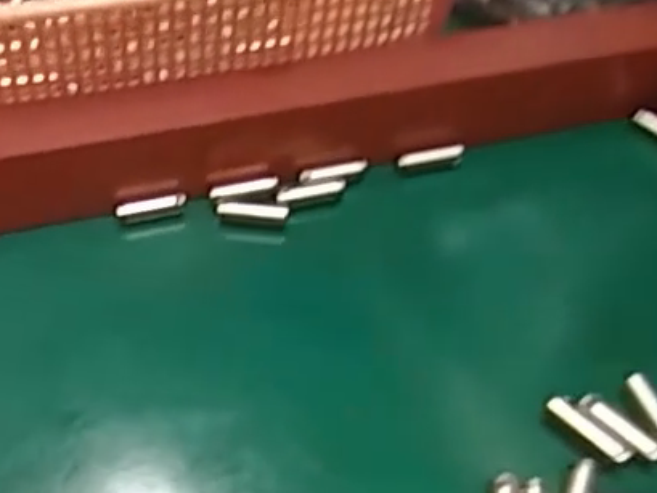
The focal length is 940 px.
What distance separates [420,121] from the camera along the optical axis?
1.189ft

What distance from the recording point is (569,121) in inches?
15.13

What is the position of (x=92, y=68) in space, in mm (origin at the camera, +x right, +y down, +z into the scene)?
(-90, -68, 343)

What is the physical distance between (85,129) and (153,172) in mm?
30

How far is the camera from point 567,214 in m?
0.434

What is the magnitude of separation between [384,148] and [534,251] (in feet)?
0.371

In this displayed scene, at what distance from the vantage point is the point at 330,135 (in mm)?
352

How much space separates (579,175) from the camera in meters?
0.423

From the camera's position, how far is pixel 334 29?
1.220 ft

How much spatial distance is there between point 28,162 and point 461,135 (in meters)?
0.167

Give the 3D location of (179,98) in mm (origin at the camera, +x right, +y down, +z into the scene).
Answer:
(-55, -54, 335)

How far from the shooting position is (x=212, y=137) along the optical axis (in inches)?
13.08

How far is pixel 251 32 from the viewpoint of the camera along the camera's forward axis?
0.359 metres

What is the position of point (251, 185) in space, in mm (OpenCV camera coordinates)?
(-30, -24, 351)

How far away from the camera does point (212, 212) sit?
347 millimetres
